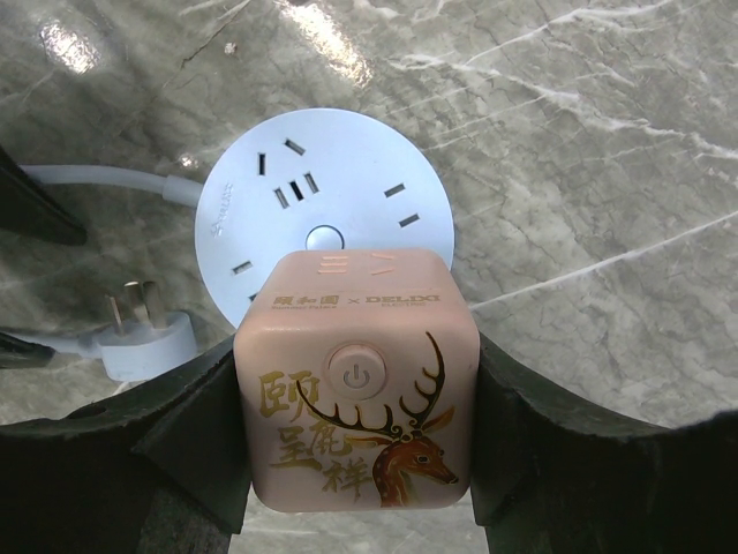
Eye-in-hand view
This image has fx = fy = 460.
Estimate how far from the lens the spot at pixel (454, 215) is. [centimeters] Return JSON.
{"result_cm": 20.3}
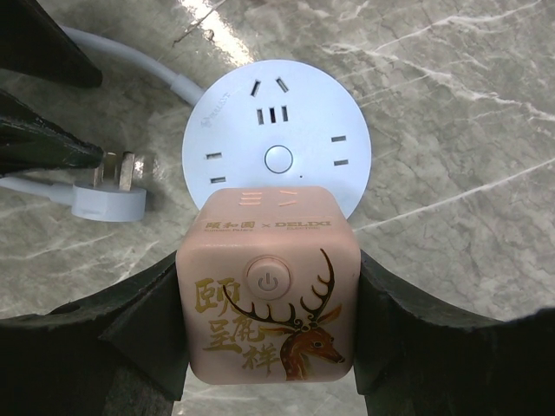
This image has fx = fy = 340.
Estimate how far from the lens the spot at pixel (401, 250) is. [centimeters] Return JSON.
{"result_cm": 22.6}
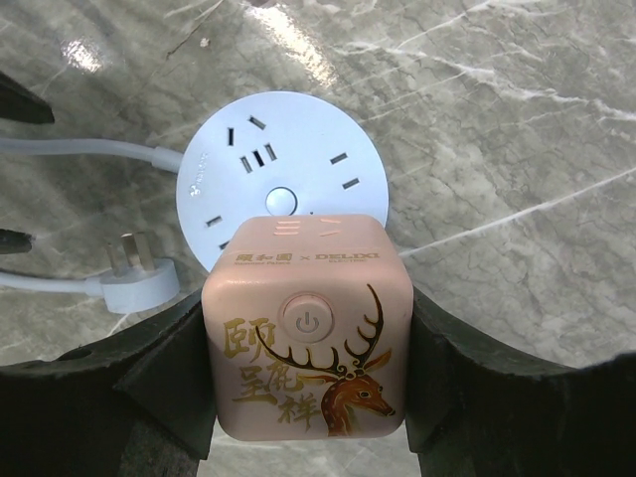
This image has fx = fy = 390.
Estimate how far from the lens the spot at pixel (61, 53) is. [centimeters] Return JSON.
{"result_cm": 19.9}
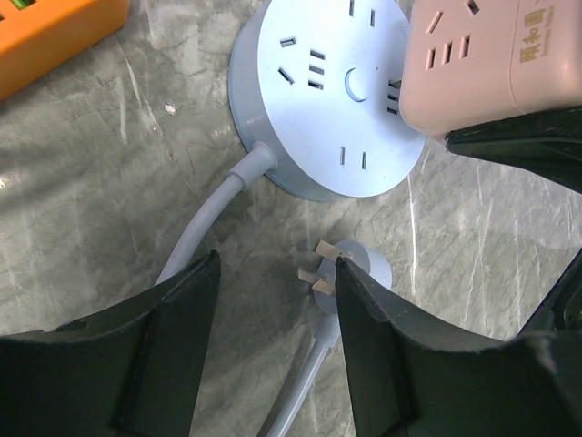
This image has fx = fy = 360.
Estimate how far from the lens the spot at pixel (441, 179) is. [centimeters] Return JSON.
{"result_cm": 23.6}
